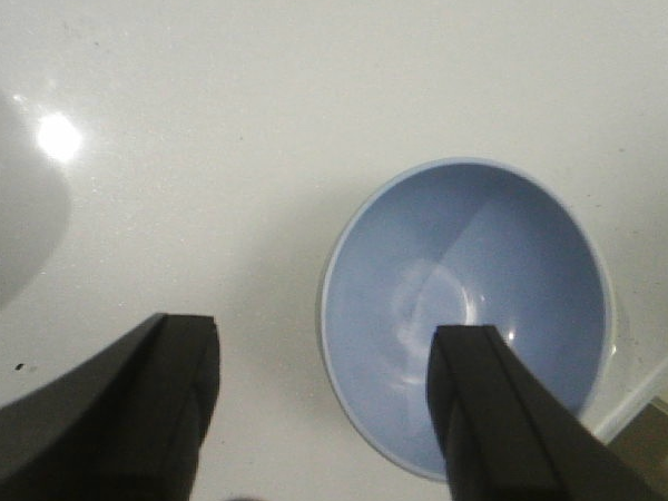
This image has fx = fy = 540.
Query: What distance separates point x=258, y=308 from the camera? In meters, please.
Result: ~0.299 meters
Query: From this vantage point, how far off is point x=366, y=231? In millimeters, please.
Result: ~252 millimeters
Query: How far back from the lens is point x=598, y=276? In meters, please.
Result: ~0.248 meters
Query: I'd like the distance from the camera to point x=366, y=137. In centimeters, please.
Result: ~30.5 centimeters
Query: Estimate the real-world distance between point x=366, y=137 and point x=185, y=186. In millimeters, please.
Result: ~105 millimeters
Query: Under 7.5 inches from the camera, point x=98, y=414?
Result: yes
